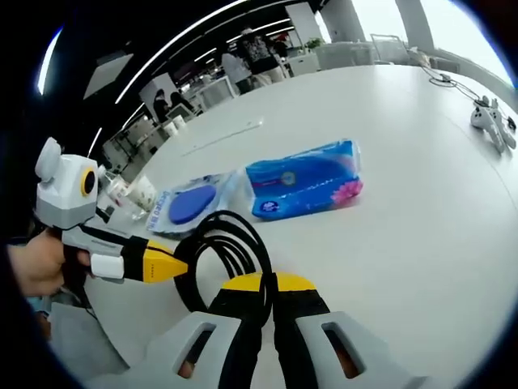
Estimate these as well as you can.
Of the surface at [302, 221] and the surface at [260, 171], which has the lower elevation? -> surface at [302, 221]
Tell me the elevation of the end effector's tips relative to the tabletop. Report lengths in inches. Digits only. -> 1.0
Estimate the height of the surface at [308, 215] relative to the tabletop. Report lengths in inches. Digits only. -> 0.0
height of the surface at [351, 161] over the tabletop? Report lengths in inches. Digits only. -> 0.9
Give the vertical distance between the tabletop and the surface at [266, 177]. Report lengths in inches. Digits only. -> 1.1
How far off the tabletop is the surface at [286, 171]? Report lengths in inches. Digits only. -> 1.0
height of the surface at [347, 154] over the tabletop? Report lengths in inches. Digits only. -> 1.1
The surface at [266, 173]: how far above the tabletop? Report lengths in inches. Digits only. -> 1.3
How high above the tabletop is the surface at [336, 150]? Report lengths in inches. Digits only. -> 1.3
